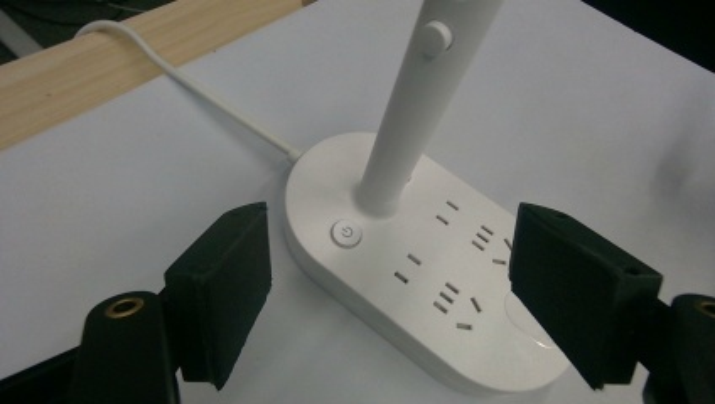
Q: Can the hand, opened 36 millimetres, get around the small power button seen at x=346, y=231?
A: yes
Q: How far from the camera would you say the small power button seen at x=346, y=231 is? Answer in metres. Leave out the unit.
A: 0.191
